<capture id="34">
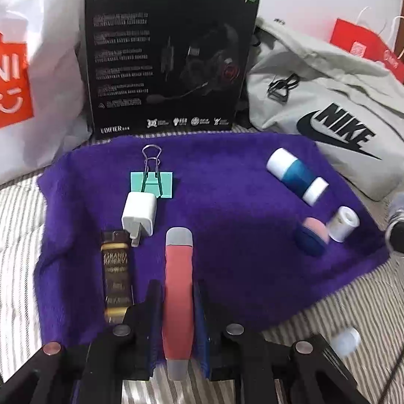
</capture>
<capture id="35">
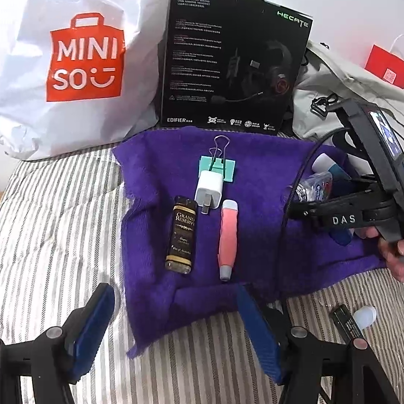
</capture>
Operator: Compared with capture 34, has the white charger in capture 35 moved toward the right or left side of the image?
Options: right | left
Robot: right
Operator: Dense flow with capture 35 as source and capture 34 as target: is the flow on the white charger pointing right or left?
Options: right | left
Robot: left
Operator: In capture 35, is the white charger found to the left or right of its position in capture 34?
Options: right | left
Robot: right
